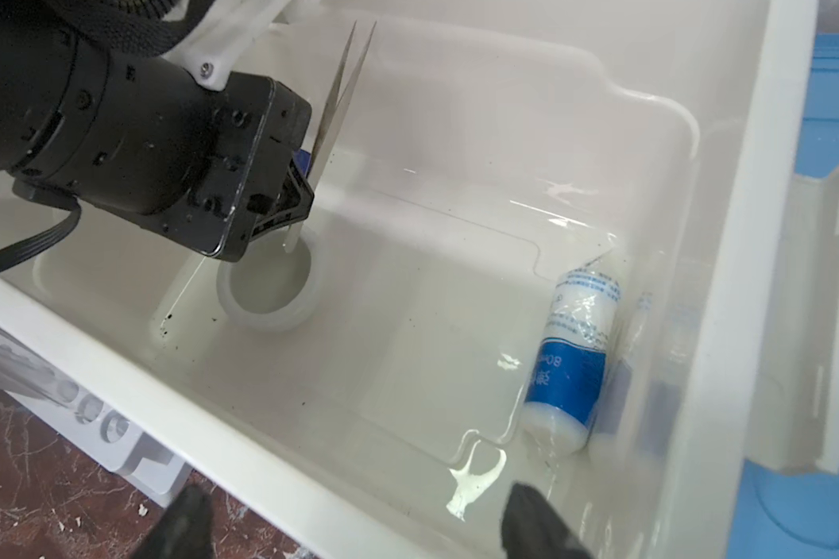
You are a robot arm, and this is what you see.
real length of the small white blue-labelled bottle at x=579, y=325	10.0 cm
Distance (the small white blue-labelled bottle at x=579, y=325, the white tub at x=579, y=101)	10.9 cm
